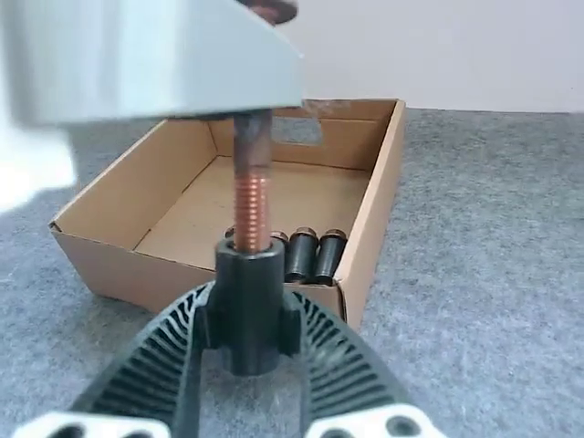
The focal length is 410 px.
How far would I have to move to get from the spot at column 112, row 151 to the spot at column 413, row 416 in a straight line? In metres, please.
0.470
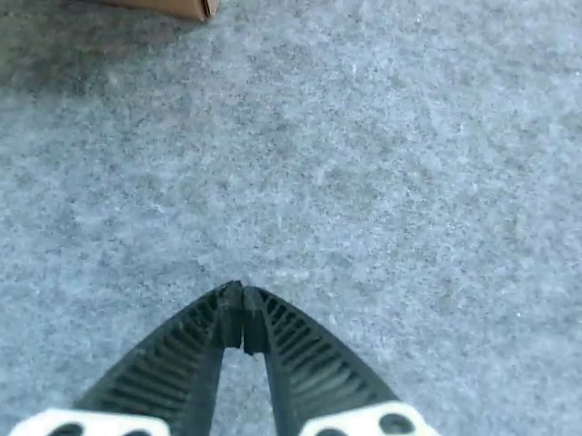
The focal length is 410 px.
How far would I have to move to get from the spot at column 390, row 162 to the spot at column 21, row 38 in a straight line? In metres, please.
0.147
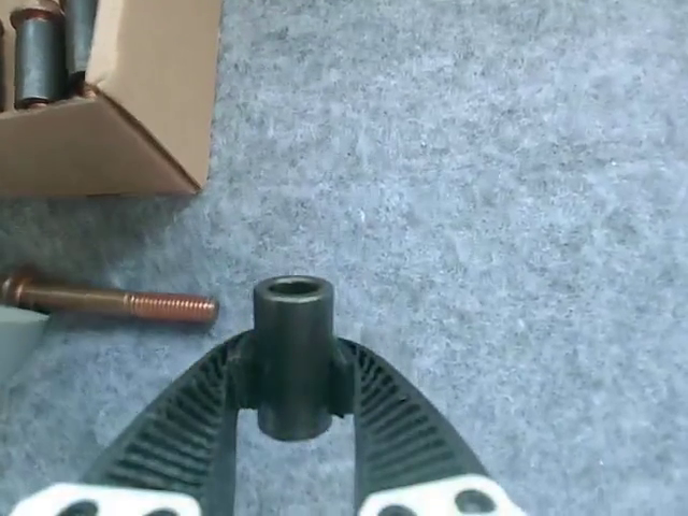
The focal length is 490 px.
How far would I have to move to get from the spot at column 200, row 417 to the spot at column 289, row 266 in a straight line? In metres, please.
0.078
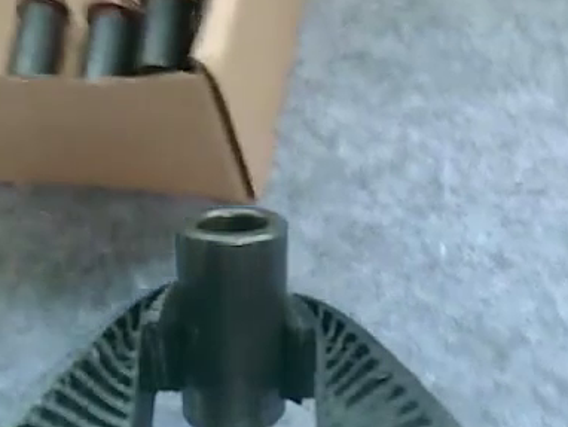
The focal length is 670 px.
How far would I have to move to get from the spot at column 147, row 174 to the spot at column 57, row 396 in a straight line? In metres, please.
0.116
